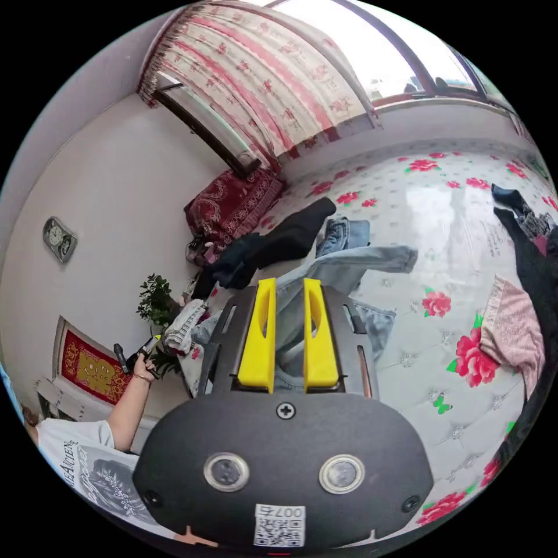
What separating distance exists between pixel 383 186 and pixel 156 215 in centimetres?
209.3

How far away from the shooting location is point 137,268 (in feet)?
4.39

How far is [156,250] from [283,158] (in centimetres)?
167.3

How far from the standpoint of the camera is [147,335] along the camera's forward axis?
138.7 centimetres

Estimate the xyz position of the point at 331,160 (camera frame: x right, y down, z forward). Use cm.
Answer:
(49.0, -120.0, 123.2)

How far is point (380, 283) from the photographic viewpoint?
476 mm

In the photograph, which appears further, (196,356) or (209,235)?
(209,235)

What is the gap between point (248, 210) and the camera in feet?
4.95

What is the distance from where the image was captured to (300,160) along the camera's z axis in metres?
1.35

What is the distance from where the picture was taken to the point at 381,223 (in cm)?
61.5

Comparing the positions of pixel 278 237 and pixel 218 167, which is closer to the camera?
pixel 278 237

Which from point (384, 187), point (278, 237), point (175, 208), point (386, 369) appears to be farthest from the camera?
point (175, 208)

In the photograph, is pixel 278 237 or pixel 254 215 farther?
pixel 254 215

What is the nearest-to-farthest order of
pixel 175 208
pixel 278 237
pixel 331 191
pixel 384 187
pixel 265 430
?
1. pixel 265 430
2. pixel 278 237
3. pixel 384 187
4. pixel 331 191
5. pixel 175 208

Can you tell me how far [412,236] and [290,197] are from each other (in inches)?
50.40

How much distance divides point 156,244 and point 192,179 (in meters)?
0.91

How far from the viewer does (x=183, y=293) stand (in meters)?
1.67

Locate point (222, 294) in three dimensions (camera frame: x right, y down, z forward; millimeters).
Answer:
(-411, 59, 1129)

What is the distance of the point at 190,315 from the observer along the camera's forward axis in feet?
3.30

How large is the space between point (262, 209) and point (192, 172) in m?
1.08

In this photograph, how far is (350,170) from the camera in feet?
3.59

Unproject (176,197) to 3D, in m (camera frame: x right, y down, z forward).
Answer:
(-1.205, -1.030, 1.508)

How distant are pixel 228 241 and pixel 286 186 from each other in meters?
0.95
